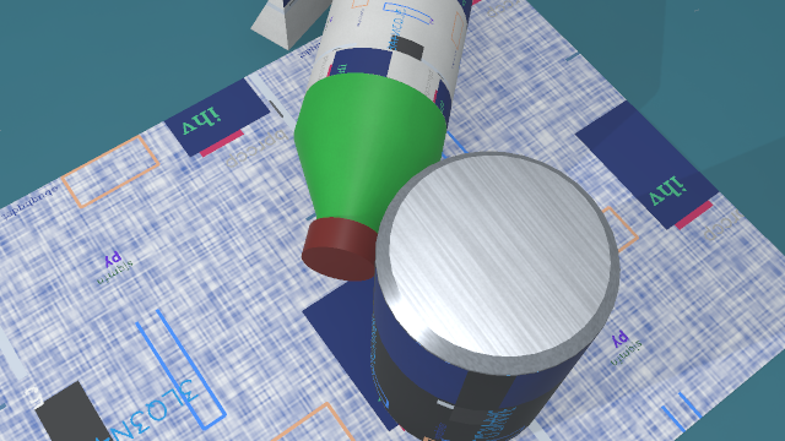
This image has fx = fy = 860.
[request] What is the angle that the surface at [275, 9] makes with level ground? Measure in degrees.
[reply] 90 degrees
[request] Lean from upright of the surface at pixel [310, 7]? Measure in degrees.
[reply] 0 degrees
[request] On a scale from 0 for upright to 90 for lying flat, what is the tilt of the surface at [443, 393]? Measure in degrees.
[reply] 0 degrees
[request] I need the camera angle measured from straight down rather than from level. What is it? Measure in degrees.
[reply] 27 degrees
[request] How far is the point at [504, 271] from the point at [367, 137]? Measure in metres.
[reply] 0.103m
